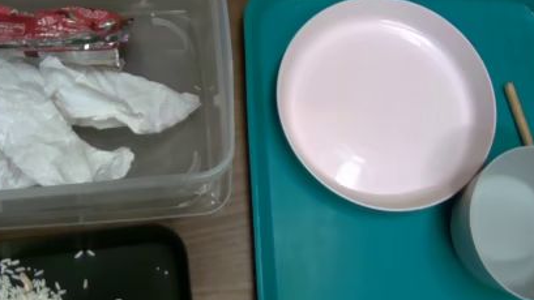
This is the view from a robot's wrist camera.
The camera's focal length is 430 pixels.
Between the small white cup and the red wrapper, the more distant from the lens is the small white cup.
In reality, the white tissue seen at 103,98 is 4.1 cm wide.
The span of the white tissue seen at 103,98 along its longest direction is 9.9 cm.
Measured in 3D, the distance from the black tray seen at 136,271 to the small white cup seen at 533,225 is 33.4 cm.
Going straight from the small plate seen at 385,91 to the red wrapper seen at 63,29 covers 26.2 cm.
